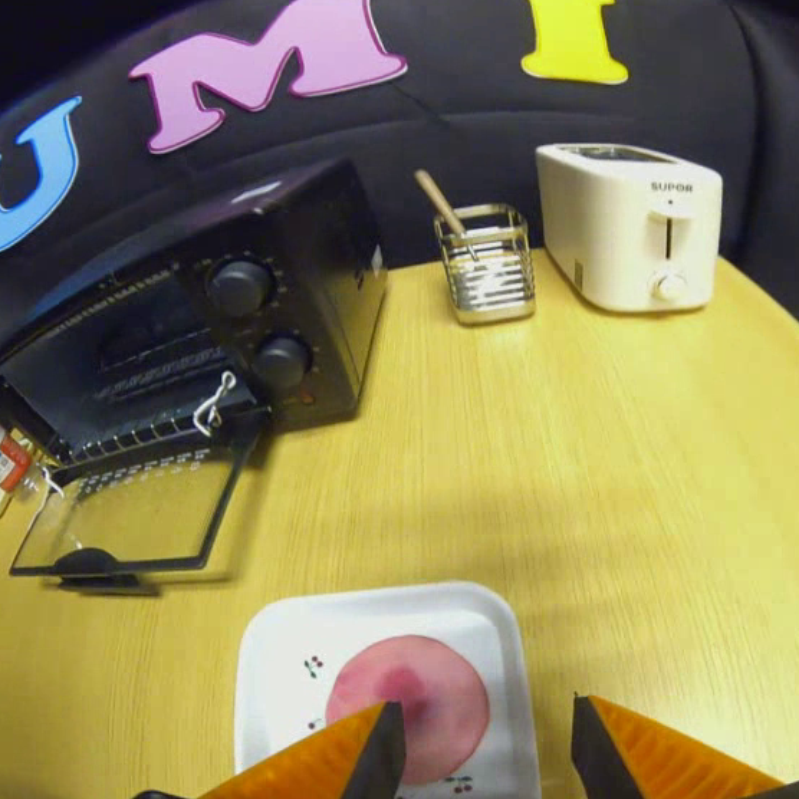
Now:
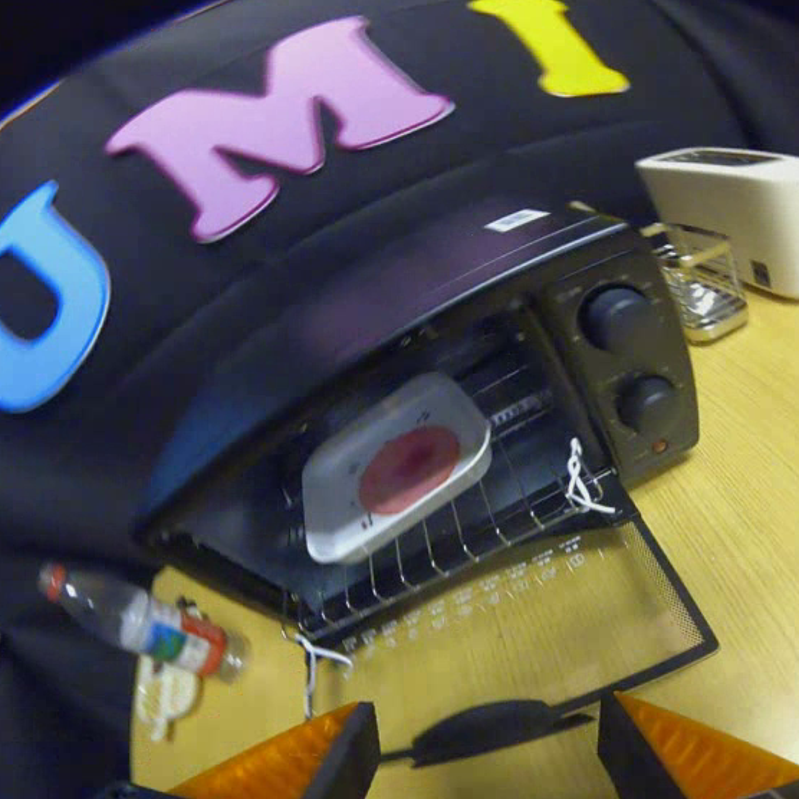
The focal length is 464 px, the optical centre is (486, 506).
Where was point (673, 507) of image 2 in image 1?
[311, 455]
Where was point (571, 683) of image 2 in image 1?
[163, 553]
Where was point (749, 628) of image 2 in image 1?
[278, 567]
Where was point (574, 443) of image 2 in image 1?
[225, 376]
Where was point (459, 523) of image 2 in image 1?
[161, 415]
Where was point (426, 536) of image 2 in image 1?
[142, 419]
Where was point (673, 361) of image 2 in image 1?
[304, 326]
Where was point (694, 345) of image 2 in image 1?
[470, 321]
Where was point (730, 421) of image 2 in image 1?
[420, 394]
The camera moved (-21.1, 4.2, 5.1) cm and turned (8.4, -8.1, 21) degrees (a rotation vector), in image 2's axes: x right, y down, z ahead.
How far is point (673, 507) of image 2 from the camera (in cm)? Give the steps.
Same point in image 1: (311, 455)
Lens distortion: too large to triangulate
Estimated depth ≈ 28.9 cm
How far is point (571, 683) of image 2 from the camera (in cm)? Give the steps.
Same point in image 1: (163, 553)
Lens distortion: too large to triangulate
Estimated depth ≈ 24.5 cm
